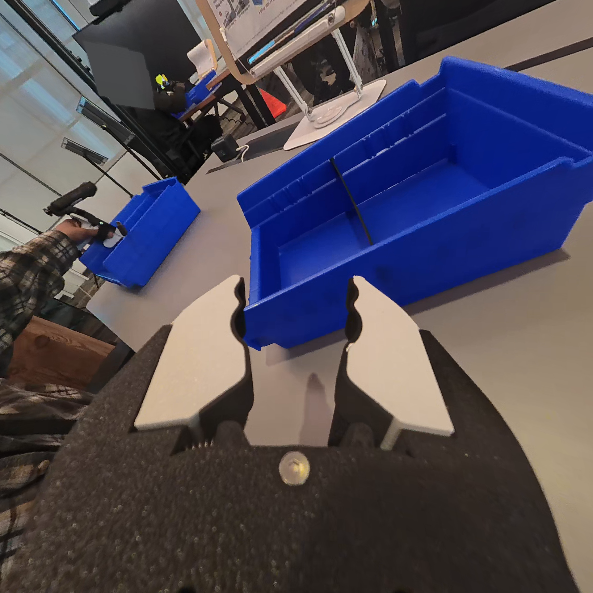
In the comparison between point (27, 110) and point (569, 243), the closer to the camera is point (569, 243).
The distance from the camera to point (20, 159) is 12.0 ft.
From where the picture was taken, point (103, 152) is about 14.2 ft away.
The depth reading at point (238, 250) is 1.6 ft.
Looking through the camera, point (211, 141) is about 8.6 ft away.
